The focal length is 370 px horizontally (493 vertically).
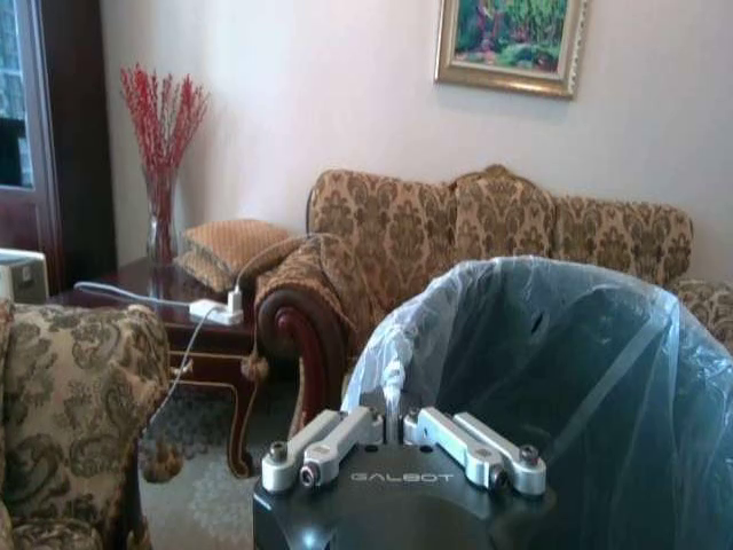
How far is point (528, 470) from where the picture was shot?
0.420 ft

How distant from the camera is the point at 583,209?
6.567 ft

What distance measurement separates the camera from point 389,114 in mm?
2142

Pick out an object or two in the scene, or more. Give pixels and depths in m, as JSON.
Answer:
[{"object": "plastic liner", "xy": [395, 378], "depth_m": 0.217}]

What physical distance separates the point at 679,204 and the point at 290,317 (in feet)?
8.00

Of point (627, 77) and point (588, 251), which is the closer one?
point (588, 251)

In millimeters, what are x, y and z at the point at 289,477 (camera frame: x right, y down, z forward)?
(-30, 56, 137)

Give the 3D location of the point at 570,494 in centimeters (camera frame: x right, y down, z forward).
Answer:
(15.9, 13.1, 29.0)

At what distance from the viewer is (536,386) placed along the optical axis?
0.961 ft

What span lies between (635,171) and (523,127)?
0.73 m

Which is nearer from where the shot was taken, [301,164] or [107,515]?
[107,515]

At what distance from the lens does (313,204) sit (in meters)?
1.92

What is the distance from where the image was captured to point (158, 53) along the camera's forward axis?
6.652 ft

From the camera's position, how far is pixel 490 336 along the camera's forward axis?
290mm

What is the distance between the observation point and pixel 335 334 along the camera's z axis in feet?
4.50

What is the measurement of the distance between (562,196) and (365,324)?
1.32 m

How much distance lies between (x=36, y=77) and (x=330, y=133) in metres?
1.33

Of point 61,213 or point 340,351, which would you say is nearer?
point 340,351
